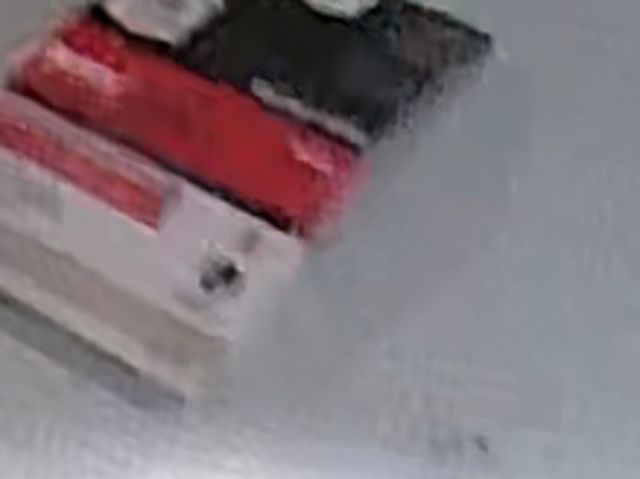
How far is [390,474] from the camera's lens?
1.581 feet

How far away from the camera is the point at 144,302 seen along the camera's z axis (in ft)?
1.668

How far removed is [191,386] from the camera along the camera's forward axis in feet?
1.646

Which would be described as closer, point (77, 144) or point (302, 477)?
point (302, 477)

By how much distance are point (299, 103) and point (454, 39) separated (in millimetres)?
53

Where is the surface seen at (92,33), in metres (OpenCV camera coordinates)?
(-0.063, -0.057, 0.557)

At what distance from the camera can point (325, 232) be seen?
51.3 cm

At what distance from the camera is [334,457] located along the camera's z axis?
1.591 feet

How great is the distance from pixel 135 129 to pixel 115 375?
69 millimetres

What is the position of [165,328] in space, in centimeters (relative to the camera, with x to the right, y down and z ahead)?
(-3.9, 2.2, 50.6)

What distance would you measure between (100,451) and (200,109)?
9.6cm

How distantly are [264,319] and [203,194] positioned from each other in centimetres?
4.1

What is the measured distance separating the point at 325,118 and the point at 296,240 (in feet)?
0.124

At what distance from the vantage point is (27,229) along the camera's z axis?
1.736 feet

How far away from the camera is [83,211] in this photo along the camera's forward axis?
52.5 cm

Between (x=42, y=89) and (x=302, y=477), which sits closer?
(x=302, y=477)

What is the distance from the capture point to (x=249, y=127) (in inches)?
20.90

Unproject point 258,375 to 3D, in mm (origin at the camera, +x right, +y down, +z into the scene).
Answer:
(-15, 34, 497)

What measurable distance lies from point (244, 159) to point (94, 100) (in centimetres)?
4.7

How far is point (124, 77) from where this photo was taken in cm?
54.6
